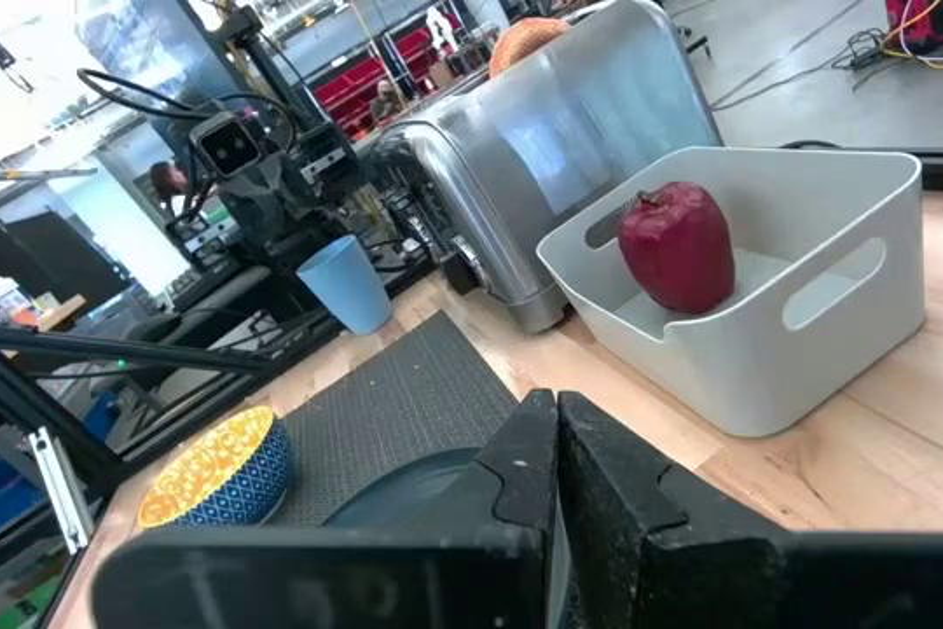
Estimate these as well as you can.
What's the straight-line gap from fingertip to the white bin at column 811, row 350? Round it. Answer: 19 cm
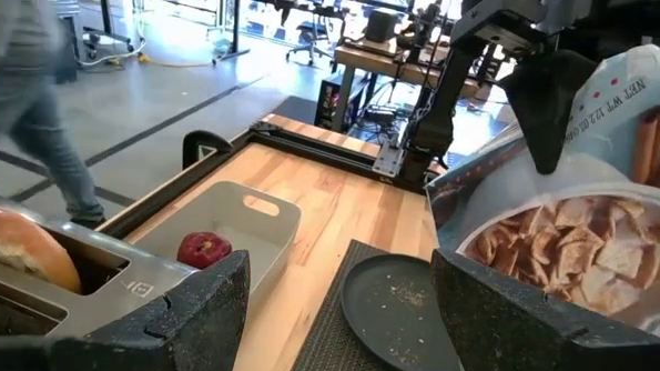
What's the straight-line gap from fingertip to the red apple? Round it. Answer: 33 cm
